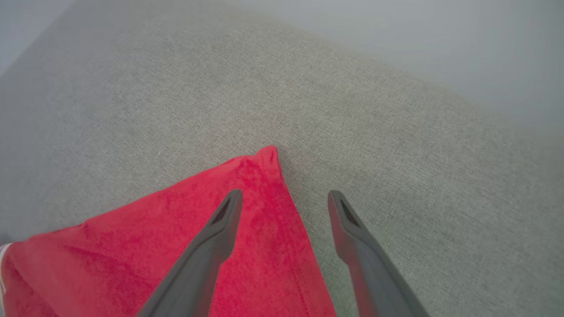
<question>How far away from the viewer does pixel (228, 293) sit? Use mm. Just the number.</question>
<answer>155</answer>
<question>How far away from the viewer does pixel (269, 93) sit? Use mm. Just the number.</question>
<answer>226</answer>
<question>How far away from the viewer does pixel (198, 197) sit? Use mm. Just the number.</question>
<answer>182</answer>
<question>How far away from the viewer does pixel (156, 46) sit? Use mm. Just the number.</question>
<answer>274</answer>
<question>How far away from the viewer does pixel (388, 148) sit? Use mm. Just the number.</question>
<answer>191</answer>
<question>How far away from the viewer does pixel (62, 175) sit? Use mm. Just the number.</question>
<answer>218</answer>
